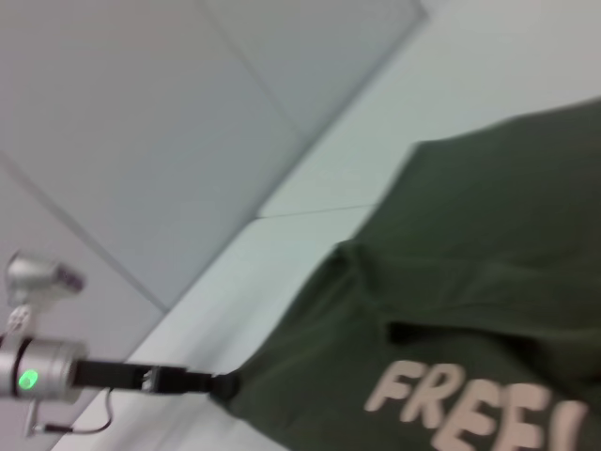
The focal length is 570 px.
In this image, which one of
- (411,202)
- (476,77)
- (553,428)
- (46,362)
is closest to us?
(553,428)

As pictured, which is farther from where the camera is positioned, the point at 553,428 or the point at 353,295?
the point at 353,295

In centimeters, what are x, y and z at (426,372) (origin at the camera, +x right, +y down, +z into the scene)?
(8.9, 10.7, 42.0)

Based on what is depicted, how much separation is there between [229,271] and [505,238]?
465mm

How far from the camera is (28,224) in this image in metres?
0.778

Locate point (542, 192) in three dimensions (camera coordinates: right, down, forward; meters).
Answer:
(0.202, -0.030, 0.491)

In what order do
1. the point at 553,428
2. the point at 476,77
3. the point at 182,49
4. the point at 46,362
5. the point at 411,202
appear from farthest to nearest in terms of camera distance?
the point at 182,49
the point at 476,77
the point at 411,202
the point at 46,362
the point at 553,428

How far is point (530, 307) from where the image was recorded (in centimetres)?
39.9

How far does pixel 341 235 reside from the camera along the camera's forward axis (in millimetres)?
689

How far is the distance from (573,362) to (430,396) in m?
0.106

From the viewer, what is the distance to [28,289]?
0.558 m

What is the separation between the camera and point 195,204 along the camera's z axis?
914 mm

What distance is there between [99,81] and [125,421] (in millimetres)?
475

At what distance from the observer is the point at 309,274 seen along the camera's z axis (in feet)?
2.183

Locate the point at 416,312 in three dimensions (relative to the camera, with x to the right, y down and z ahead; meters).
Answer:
(0.093, 0.072, 0.480)

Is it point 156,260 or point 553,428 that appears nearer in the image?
point 553,428

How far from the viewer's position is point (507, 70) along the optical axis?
0.735 metres

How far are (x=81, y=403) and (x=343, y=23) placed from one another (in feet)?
2.591

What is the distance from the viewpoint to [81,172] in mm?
817

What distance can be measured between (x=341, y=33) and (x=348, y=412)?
2.671 feet

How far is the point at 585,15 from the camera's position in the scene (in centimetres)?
70.7

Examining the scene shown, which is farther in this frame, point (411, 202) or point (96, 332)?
point (96, 332)

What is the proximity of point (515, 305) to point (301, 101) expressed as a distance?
2.311 ft
